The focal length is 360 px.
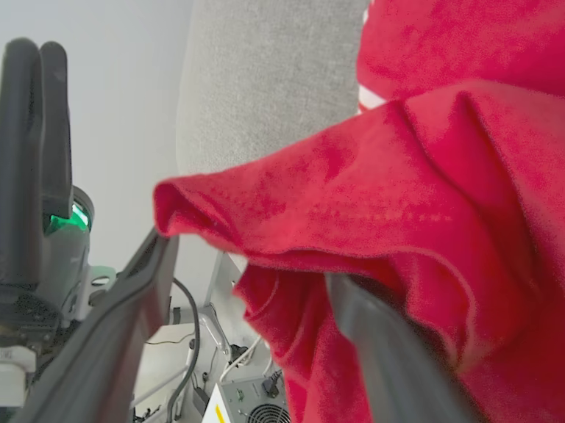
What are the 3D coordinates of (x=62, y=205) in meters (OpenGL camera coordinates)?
(-0.093, 0.002, -0.142)

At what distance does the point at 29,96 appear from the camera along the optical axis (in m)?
0.117

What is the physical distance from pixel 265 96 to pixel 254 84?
19 mm

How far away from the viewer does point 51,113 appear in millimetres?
123

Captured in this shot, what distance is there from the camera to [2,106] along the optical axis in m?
0.114

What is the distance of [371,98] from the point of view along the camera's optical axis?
0.470 feet

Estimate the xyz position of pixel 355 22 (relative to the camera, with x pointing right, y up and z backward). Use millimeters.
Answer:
(32, 83, -160)

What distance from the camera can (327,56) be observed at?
6.93 inches

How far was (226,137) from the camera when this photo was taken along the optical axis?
27.8cm

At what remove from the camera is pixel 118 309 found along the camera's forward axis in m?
0.071

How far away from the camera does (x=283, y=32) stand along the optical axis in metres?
0.210

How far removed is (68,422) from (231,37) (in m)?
0.277

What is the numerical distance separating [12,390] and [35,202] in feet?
0.223

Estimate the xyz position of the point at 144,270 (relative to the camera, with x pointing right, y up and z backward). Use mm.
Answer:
(-33, -14, -82)

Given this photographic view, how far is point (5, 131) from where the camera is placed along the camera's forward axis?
0.115 meters

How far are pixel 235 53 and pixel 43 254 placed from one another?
0.198 m
